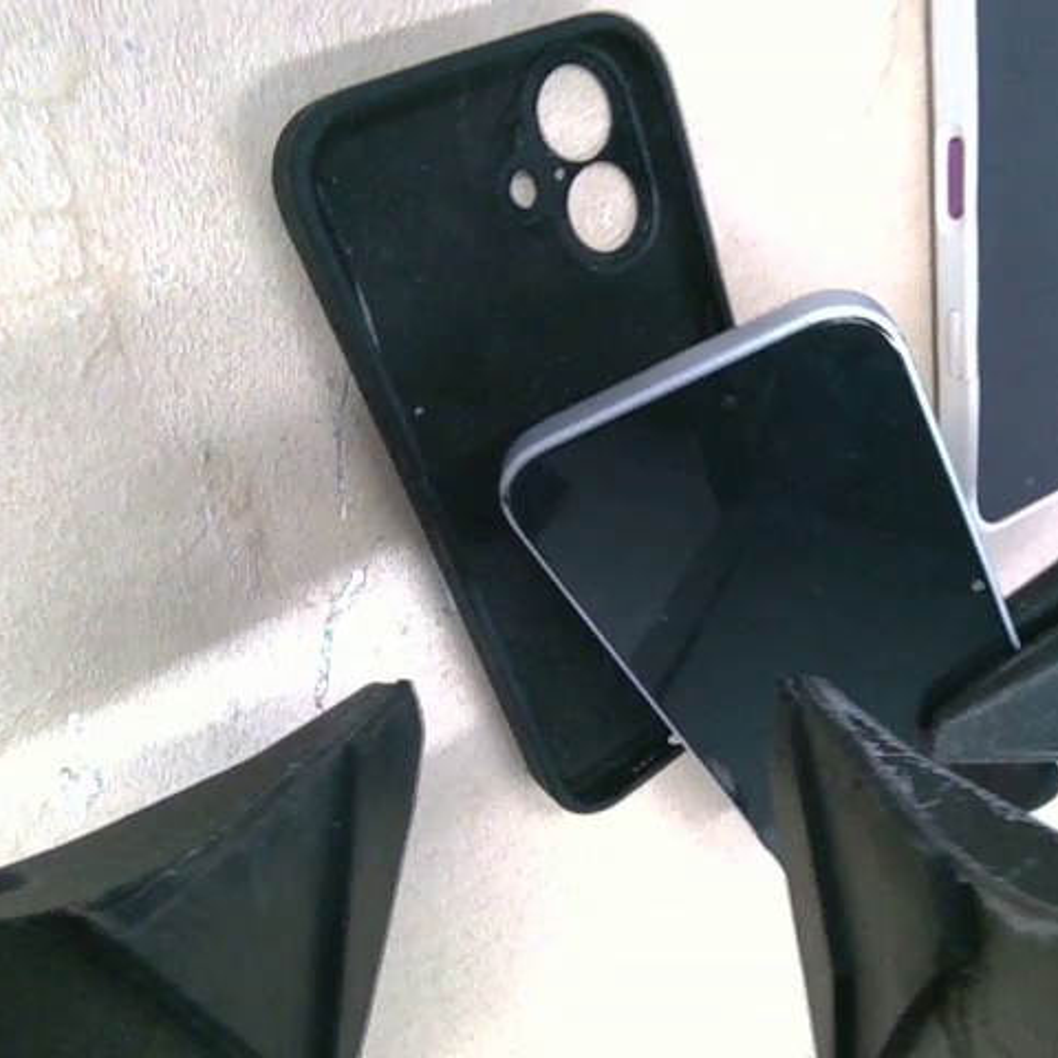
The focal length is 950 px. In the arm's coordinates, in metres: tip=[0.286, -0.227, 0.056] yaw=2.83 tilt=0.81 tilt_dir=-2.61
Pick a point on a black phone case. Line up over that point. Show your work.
Black phone case: pixel (492, 320)
Where the gripper would land: (472, 618)
Offset right in the image ≈ 0.005 m
Offset up in the image ≈ 0.056 m
Image right, in the arm's axes = (cos(yaw), sin(yaw)) = (cos(2.83), sin(2.83)) = (-0.952, 0.307)
Image up, in the arm's axes = (-sin(yaw), cos(yaw)) = (-0.307, -0.952)
Move = offset right × image right + offset up × image up = 0.005 × (-0.952, 0.307) + 0.056 × (-0.307, -0.952) = (-0.022, -0.052) m
Target = tip + move = (0.286, -0.227) + (-0.022, -0.052) = (0.264, -0.279) m
Distance to move = √((-0.022)² + (-0.052)²) = 0.056 m
Already lined up (within 0.02 m)? 0.056 ≥ 0.02, so no
